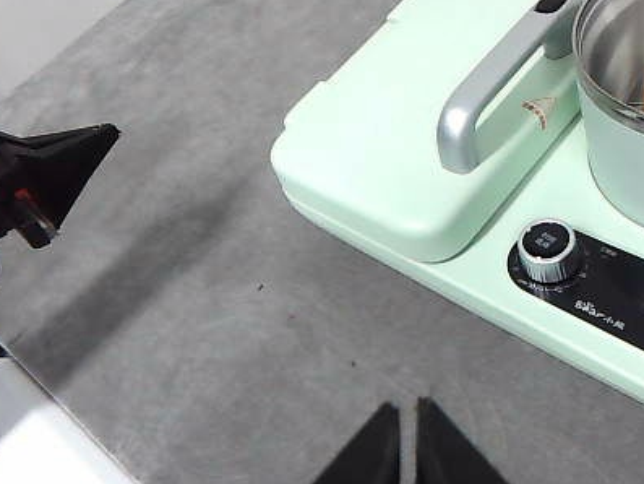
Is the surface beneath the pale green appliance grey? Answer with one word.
Yes
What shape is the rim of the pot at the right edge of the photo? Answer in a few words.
Round
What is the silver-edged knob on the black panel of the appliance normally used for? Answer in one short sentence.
It is turned to adjust the appliance's settings.
In this picture, how far from the camera is the counter near column 214, row 286? [centimeters] Return JSON.
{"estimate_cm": 58.1}
Which object lies further away from the lens, the point at column 386, row 332 or the point at column 631, row 130? Return JSON.
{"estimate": "point at column 386, row 332"}
